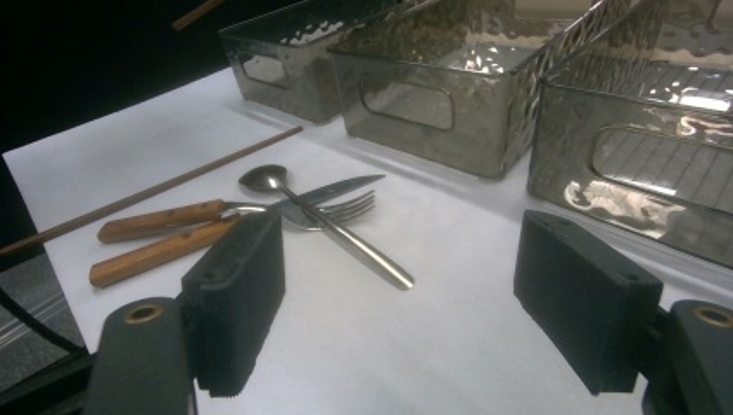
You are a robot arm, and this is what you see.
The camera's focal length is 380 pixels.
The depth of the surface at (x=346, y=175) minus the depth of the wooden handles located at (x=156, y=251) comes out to 55 millimetres.
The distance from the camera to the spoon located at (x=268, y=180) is 300 millimetres.
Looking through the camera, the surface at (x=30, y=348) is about 1018 millimetres away.
